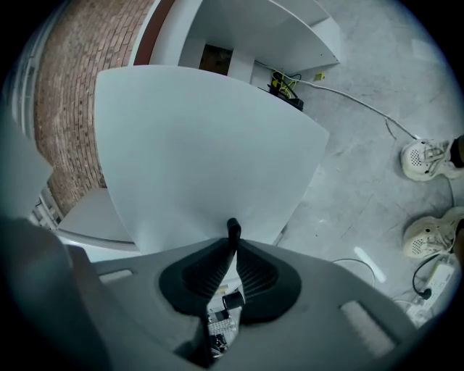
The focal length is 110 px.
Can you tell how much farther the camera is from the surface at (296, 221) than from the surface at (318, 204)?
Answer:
About 11.8 cm further away.
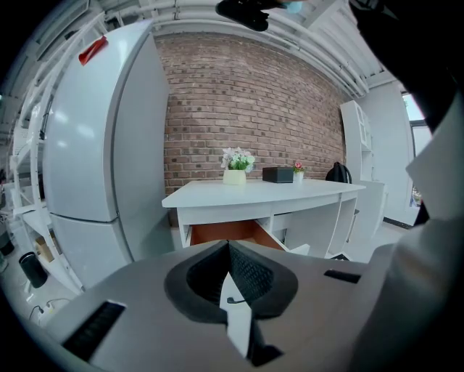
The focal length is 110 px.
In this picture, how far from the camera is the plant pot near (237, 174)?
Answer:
Roughly 55.5 cm from the viewpoint.
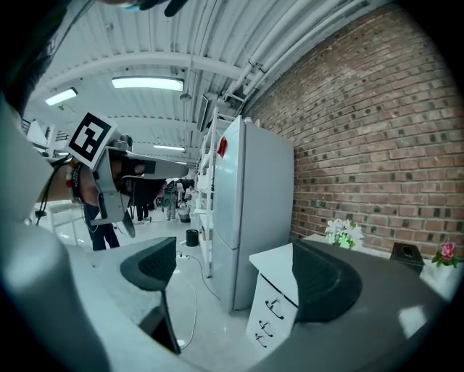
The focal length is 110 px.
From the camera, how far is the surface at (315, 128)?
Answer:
About 71.3 cm.
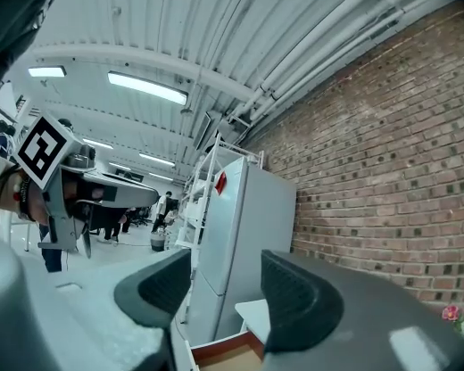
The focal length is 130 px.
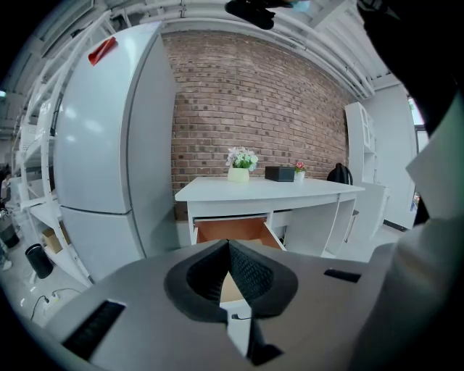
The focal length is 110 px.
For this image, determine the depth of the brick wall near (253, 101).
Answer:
I'd estimate 84.3 cm.
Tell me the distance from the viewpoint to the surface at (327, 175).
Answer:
117.3 cm or so.
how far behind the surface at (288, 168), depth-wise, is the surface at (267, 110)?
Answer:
That's about 23.3 cm.
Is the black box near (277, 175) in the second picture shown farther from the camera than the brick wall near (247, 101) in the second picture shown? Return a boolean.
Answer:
false
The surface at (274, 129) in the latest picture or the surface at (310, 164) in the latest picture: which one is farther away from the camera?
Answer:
Probably the surface at (310, 164) in the latest picture.
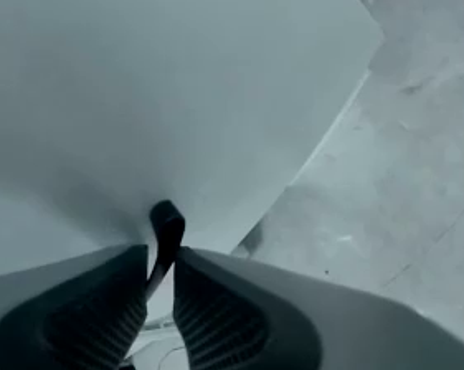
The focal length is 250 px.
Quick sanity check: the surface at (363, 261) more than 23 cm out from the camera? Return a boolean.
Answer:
true
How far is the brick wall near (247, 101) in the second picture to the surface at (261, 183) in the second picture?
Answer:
approx 77.3 cm
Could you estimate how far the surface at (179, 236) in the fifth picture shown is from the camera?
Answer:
Its depth is about 87.3 cm.
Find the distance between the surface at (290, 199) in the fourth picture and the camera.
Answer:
I'd estimate 100.9 cm.
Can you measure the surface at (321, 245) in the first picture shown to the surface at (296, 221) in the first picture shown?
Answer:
About 19.5 cm, straight-line.
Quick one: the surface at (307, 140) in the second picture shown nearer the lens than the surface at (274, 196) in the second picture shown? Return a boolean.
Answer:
false
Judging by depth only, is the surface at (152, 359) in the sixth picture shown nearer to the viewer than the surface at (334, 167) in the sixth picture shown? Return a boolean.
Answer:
false
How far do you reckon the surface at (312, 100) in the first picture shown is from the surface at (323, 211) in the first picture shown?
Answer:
61.3 cm or so.
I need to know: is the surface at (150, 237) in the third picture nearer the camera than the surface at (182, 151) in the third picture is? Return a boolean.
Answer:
true
